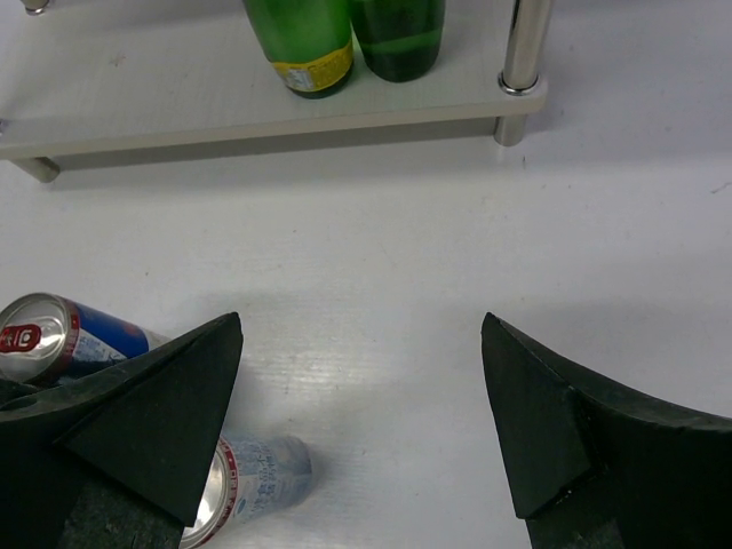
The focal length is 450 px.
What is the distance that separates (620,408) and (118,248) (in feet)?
1.442

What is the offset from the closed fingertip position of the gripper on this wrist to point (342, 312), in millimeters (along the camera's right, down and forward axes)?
(-21, 13, 207)

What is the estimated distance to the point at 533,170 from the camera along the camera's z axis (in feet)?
1.231

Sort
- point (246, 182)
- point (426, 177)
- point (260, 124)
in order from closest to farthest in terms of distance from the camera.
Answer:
point (260, 124), point (426, 177), point (246, 182)

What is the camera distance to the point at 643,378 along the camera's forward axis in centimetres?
30.6

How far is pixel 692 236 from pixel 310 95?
1.022 feet

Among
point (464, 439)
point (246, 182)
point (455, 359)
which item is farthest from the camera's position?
point (246, 182)

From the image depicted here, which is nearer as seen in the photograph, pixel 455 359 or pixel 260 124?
pixel 455 359

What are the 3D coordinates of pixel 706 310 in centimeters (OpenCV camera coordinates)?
(23.5, 2.7, 31.5)

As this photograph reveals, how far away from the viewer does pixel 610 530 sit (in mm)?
70

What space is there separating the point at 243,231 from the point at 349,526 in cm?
25.0

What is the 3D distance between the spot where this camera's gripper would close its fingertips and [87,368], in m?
0.188

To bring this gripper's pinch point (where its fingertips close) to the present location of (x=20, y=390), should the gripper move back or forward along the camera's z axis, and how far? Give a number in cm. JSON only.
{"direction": "forward", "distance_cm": 4.7}

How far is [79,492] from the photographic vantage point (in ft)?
0.231

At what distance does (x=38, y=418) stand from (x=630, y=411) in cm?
9.1

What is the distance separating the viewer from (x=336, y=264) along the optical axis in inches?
14.64

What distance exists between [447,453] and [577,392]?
249 millimetres

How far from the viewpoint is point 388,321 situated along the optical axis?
0.348 metres

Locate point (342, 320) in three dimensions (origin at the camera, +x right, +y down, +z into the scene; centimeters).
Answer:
(-2.6, 3.8, 35.4)

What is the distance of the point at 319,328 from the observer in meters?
0.355

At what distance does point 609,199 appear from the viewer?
356 mm

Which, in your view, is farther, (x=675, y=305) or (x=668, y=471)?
(x=675, y=305)

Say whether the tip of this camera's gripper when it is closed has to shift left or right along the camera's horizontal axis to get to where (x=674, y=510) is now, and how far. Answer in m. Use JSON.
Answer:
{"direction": "right", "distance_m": 0.043}

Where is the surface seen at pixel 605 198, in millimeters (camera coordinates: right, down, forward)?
(184, -59, 357)

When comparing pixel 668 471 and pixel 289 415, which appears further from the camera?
pixel 289 415

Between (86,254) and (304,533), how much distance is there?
31.5 centimetres

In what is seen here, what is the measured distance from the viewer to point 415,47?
31.9 centimetres
